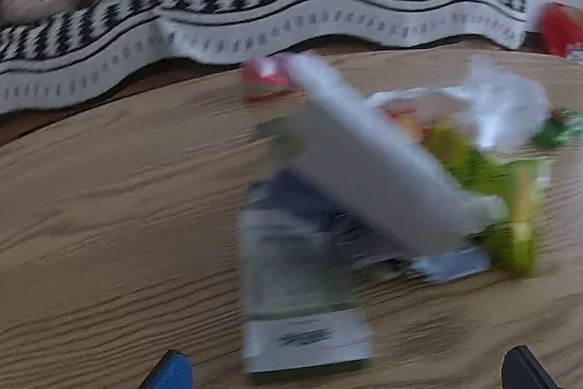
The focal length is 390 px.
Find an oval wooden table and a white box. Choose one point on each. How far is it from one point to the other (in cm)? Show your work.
Oval wooden table: at (29, 238), depth ≈ 23.4 cm
White box: at (380, 163), depth ≈ 15.7 cm
Difference in the image plane ≈ 26.9 cm
Depth difference = 23.4 − 15.7 = 7.7 cm
Total distance = √(difference in the image plane² + depth difference²) = √(26.9² + 7.7²) = 28.0 cm
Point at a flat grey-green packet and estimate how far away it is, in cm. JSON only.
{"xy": [301, 288], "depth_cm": 20.1}
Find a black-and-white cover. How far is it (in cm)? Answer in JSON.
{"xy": [242, 0], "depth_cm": 72.7}
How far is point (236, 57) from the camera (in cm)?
79.5
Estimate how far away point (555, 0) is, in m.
1.743
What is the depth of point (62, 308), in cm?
19.7
